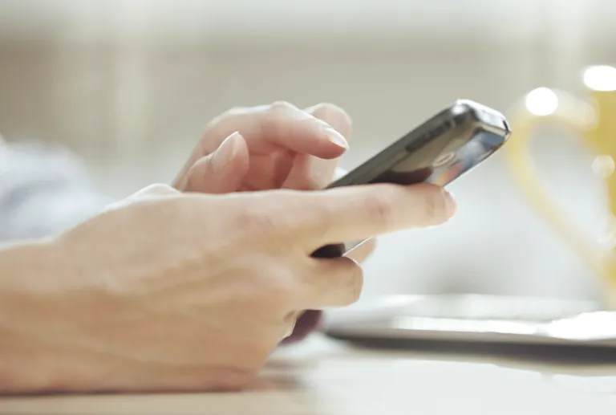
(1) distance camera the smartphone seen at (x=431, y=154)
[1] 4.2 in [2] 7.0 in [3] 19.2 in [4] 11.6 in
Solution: 3
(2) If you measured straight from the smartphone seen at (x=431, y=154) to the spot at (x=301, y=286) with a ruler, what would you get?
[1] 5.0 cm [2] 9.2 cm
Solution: 2
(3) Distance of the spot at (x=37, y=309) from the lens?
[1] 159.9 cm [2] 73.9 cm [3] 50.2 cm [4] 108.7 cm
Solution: 3
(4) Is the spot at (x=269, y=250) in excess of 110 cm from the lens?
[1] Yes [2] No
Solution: 2
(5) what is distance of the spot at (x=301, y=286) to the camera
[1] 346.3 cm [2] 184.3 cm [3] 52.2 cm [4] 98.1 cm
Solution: 3
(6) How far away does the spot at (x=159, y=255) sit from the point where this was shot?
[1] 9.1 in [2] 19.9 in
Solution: 2
